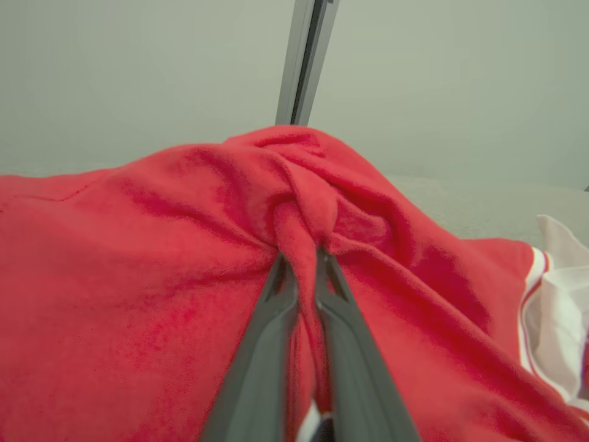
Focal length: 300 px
Input: What's the camera depth reading for point 532,109? Answer in centimetres.
Output: 71.1
Input: Would you say point 3,93 lies more than 20 centimeters from where the camera is?
Output: yes
Input: Is distance camera to point 363,113 smaller than 100 centimeters?
Output: yes
Input: Tell me how far into the scene point 278,116 sits, measured from the camera. Answer in centimetres.
Output: 58.7
Input: Would you say point 378,88 sits under 90 centimeters away from the camera?
Output: yes
Input: Point 567,49 vs point 321,68: is the first one farther from the camera?
Output: yes
Input: Give me the direct distance from point 363,113 to point 3,93. Answer in centimetres.
Output: 59.2
